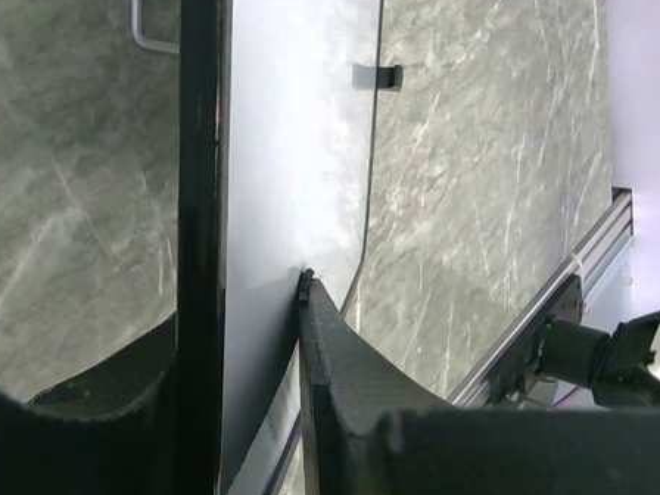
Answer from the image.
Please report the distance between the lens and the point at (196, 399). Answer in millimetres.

The point at (196, 399) appears at a camera distance of 90 mm.

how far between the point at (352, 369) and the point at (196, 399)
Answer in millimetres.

The direct distance between the point at (352, 369) and the point at (196, 399) works out to 25 mm.

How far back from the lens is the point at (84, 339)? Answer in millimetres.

Looking through the camera, the point at (84, 339) is about 270 mm away.

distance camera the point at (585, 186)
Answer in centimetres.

In this image, the depth of the point at (585, 186) is roughly 70 cm.

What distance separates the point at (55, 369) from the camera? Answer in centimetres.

From where the picture was taken, the point at (55, 369) is about 26 cm away.

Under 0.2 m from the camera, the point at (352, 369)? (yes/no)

yes

